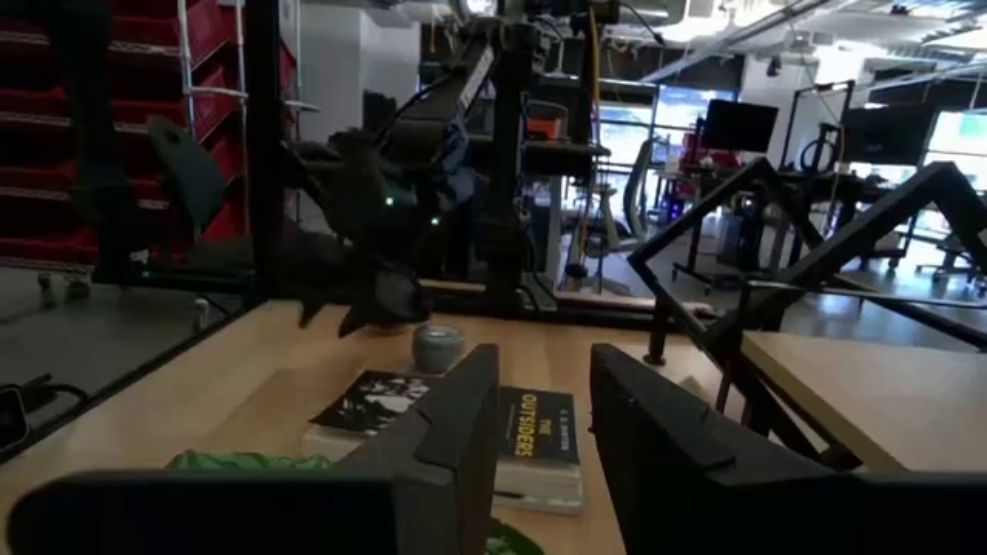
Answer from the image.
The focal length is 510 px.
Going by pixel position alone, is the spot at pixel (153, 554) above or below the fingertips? below
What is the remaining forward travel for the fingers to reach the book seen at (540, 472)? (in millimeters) 198
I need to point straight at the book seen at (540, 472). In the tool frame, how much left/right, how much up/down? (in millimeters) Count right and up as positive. 21, -204
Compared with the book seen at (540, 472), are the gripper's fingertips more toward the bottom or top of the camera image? top
